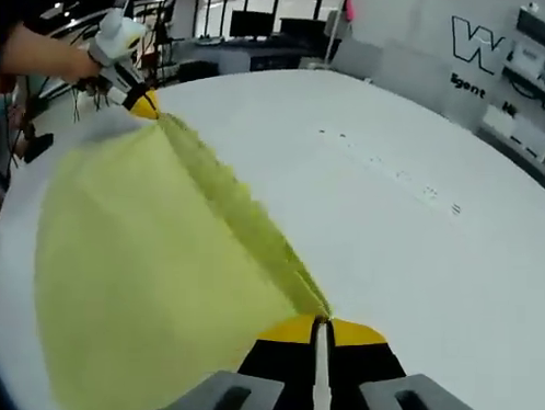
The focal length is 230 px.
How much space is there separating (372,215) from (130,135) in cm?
36.1

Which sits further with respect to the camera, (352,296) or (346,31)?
(346,31)

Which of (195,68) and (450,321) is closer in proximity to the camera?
(450,321)

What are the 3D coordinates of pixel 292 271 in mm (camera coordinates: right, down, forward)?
(13, 44, 150)

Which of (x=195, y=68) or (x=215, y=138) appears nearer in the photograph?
(x=215, y=138)

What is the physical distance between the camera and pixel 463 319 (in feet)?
0.399

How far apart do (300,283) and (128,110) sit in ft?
1.103

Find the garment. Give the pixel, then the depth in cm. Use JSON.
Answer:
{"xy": [151, 255], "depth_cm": 15.7}

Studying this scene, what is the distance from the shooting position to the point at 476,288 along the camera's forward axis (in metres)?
0.141

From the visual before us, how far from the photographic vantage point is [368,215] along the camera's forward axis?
209mm

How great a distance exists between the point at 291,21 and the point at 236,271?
388.8 centimetres

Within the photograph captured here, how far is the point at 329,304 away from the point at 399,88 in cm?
131.7

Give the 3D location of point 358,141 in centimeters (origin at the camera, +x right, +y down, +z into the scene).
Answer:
(13.0, -9.9, 33.0)

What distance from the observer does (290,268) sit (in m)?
0.152

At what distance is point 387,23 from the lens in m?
1.508

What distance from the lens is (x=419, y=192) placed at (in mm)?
244

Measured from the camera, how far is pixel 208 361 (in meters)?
0.109

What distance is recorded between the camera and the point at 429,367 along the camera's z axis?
99 millimetres
